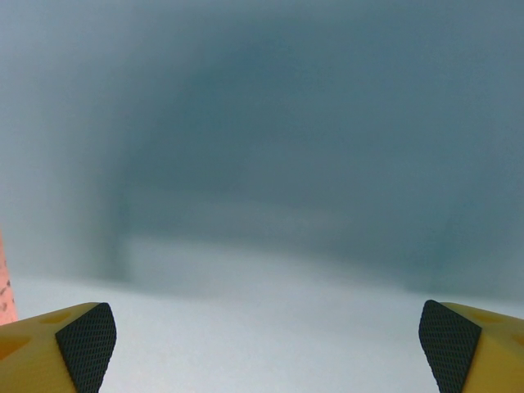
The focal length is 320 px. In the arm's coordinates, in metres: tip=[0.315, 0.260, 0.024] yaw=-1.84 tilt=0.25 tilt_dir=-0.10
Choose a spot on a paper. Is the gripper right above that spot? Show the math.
Paper: at (262, 311)
Spot straight below the gripper: (269, 293)
Error right in the picture: about -0.002 m
Error up in the picture: about -0.007 m
Picture right, in the arm's axes = (cos(yaw), sin(yaw)) = (cos(-1.84), sin(-1.84)) = (-0.266, -0.964)
Picture up, in the arm's axes = (-sin(yaw), cos(yaw)) = (0.964, -0.266)
Move = error right * picture right + error up * picture up = -0.002 * (-0.266, -0.964) + (-0.007) * (0.964, -0.266) = (-0.006, 0.004) m
Target = tip + move = (0.315, 0.260) + (-0.006, 0.004) = (0.309, 0.264) m
Length of the move = sqrt((-0.006)^2 + 0.004^2) = 0.007 m
Lined up (within 0.02 m)? 0.007 < 0.02, so yes
